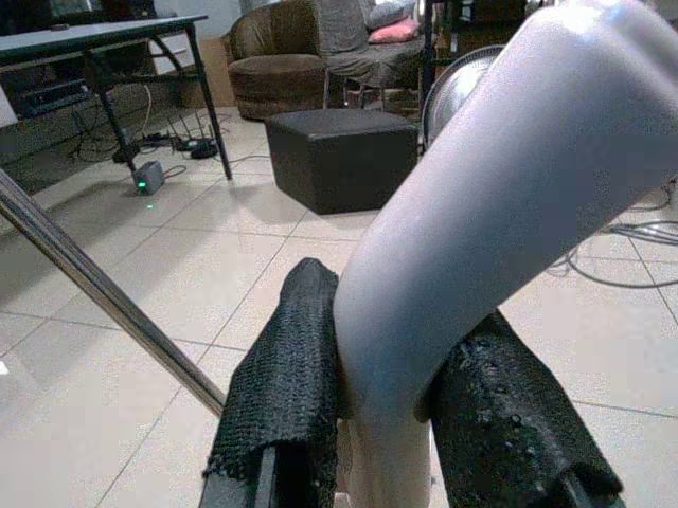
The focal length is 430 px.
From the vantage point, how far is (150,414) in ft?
2.713

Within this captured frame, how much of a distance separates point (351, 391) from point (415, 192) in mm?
35

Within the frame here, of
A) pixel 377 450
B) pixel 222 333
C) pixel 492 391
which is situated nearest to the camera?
pixel 492 391

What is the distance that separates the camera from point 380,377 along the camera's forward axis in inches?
2.72

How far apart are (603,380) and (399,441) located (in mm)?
896

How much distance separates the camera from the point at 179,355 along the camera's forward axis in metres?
0.283

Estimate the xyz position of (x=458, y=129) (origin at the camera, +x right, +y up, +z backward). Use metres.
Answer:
(0.017, 0.018, -0.063)

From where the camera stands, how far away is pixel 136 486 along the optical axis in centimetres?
71.3

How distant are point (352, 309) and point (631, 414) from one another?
0.883 metres

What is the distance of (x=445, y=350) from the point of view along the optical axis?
0.215 ft

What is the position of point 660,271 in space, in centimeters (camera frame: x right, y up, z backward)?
(78.5, -5.4, -104.6)

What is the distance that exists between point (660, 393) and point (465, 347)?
3.064ft

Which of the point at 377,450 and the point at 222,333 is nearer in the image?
the point at 377,450

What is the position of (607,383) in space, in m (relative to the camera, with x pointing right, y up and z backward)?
(0.498, -0.250, -0.795)

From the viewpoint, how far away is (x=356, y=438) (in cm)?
8.0

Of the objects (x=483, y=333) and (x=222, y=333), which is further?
(x=222, y=333)

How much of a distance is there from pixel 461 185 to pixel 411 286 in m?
0.016

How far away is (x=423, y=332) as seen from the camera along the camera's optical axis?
6.4 centimetres

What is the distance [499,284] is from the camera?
0.201ft

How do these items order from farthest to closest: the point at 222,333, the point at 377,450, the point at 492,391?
1. the point at 222,333
2. the point at 377,450
3. the point at 492,391

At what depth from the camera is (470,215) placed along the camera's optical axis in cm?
5.9

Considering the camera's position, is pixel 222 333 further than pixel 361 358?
Yes
